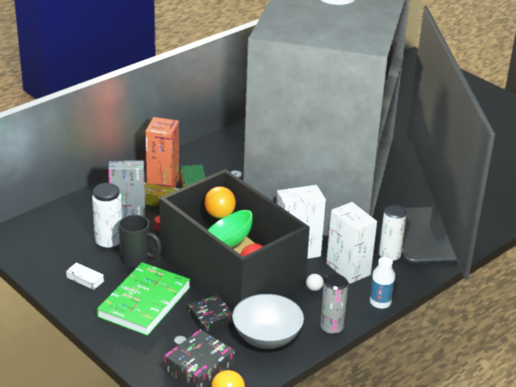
From the lens, the book @ (x=143, y=298) is about 2.5 metres away.
The straight-line distance between the spot at pixel (x=332, y=280) and the book @ (x=143, y=298) is 0.4 metres.
distance from the monitor @ (x=446, y=156) to the box @ (x=351, y=242) is roughly 0.3 metres
The ball @ (x=314, y=282) lies at roughly 2.5 metres from the camera.
The spot at pixel (x=190, y=220) lies at roughly 2.5 metres from the camera.
